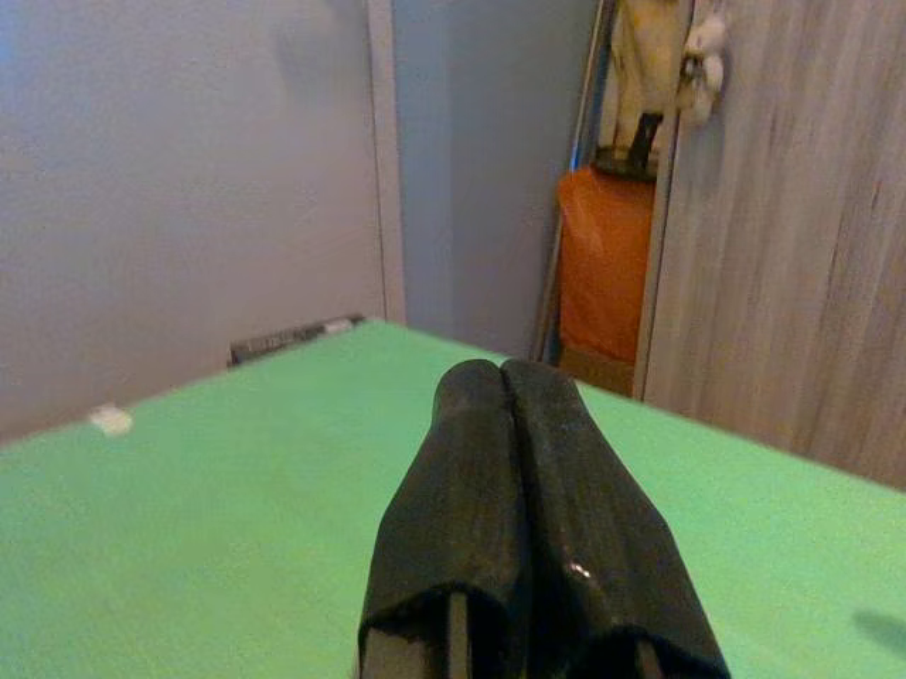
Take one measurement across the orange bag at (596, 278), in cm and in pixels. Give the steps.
Physical size ≈ 31.0 cm
Endpoints: (589, 348), (608, 175)
Size in pixels = √((608 - 589)² + (348 - 175)²) = 174 px
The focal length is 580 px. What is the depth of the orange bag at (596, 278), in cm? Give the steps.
Distance = focal length · physical size / size in pixels = 580 · 31.0 / 174 = 103.3 cm
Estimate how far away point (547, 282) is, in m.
1.124
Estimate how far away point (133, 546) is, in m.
0.280
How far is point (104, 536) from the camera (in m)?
0.286
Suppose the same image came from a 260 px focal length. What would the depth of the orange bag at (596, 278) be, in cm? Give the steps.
Distance = focal length · physical size / size in pixels = 260 · 31.0 / 174 = 46.3 cm
